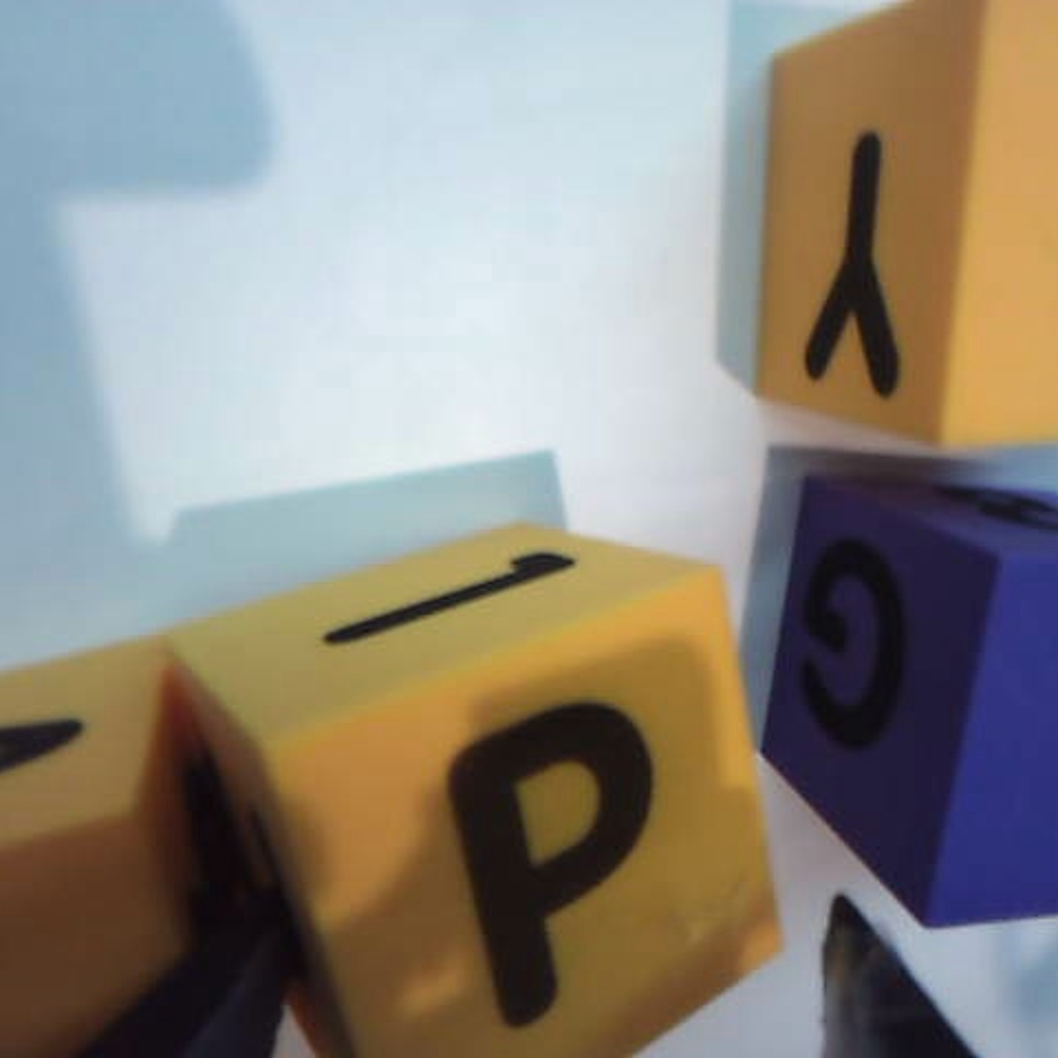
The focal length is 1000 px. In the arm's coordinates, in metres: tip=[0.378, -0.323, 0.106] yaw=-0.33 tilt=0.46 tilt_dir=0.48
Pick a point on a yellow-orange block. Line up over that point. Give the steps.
Yellow-orange block: at (62, 854)
Where the gripper would land: (539, 898)
Offset right in the image ≈ -0.043 m
Offset up in the image ≈ 0.008 m
Image right, in the arm's axes = (cos(yaw), sin(yaw)) = (cos(-0.33), sin(-0.33)) = (0.946, -0.324)
Image up, in the arm's axes = (-sin(yaw), cos(yaw)) = (0.324, 0.946)
Move = offset right · image right + offset up · image up = -0.043 · (0.946, -0.324) + 0.008 · (0.324, 0.946) = (-0.038, 0.021) m
Goal = tip + move = (0.378, -0.323) + (-0.038, 0.021) = (0.340, -0.302) m
Distance to move = √((-0.038)² + 0.021²) = 0.043 m
Lined up before the move (within 0.02 m)? 0.043 ≥ 0.02, so no
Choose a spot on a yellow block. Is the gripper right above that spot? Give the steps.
Yellow block: at (479, 739)
Where the gripper would land: (539, 898)
Offset right in the image ≈ -0.006 m
Offset up in the image ≈ 0.017 m
Image right, in the arm's axes = (cos(yaw), sin(yaw)) = (cos(-0.33), sin(-0.33)) = (0.946, -0.324)
Image up, in the arm's axes = (-sin(yaw), cos(yaw)) = (0.324, 0.946)
Move = offset right · image right + offset up · image up = -0.006 · (0.946, -0.324) + 0.017 · (0.324, 0.946) = (0.000, 0.018) m
Goal = tip + move = (0.378, -0.323) + (0.000, 0.018) = (0.378, -0.305) m
Distance to move = √(0.000² + 0.018²) = 0.018 m
Lined up (within 0.02 m)? 0.018 < 0.02, so yes
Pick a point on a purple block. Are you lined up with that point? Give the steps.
Purple block: at (1026, 677)
Where the gripper would land: (539, 898)
Offset right in the image ≈ 0.062 m
Offset up in the image ≈ 0.016 m
Image right, in the arm's axes = (cos(yaw), sin(yaw)) = (cos(-0.33), sin(-0.33)) = (0.946, -0.324)
Image up, in the arm's axes = (-sin(yaw), cos(yaw)) = (0.324, 0.946)
Move = offset right · image right + offset up · image up = 0.062 · (0.946, -0.324) + 0.016 · (0.324, 0.946) = (0.064, -0.005) m
Goal = tip + move = (0.378, -0.323) + (0.064, -0.005) = (0.442, -0.328) m
Distance to move = √(0.064² + (-0.005)²) = 0.064 m
Lined up (within 0.02 m)? 0.064 ≥ 0.02, so no
